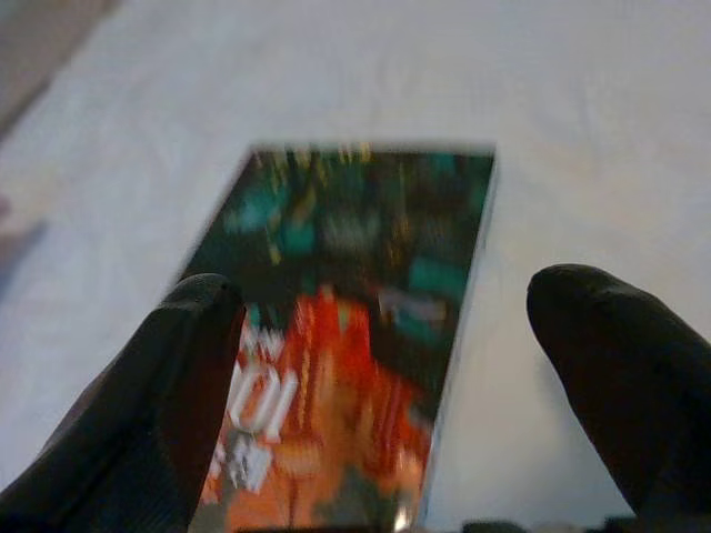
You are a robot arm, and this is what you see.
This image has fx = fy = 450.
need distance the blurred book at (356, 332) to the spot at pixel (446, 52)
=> 20.3cm
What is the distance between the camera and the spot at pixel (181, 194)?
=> 29.1cm
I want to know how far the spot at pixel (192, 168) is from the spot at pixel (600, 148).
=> 24.6cm
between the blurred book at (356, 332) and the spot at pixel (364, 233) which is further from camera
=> the spot at pixel (364, 233)
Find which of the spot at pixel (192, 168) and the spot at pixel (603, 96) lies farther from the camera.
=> the spot at pixel (192, 168)
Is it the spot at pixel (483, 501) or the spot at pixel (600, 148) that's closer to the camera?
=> the spot at pixel (483, 501)
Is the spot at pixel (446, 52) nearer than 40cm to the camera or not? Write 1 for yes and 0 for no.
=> 1
